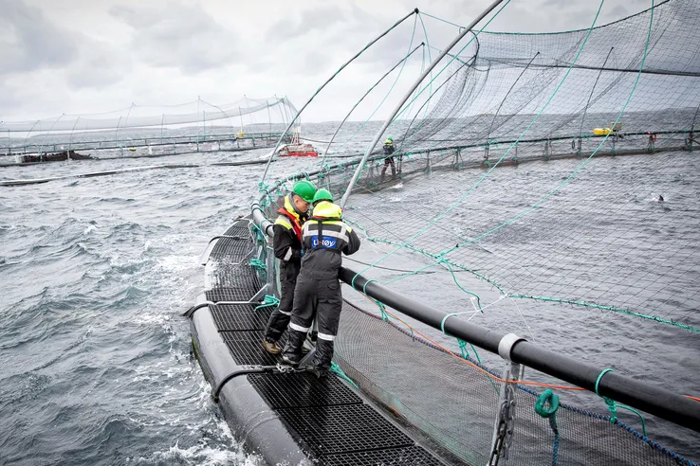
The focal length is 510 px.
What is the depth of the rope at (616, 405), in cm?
279.7
